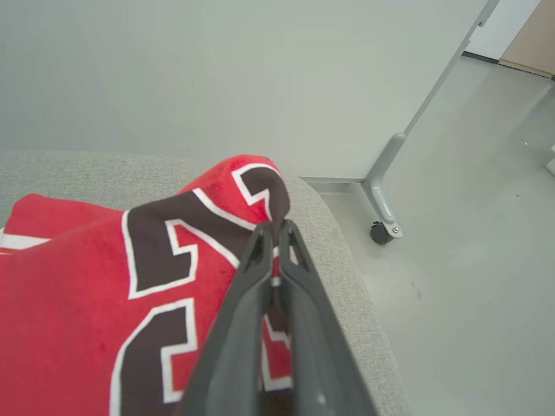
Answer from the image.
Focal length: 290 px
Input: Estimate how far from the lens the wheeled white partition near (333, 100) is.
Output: 60.7 cm.
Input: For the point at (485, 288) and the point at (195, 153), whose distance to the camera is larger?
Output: The point at (485, 288).
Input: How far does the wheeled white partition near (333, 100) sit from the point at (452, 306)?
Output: 55.9 cm.
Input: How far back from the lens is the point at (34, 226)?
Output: 16.4 cm.
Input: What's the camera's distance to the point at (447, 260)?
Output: 79.3 cm.
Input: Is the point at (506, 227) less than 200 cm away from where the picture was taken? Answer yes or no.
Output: Yes.
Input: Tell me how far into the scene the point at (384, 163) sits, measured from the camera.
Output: 76.9 cm.
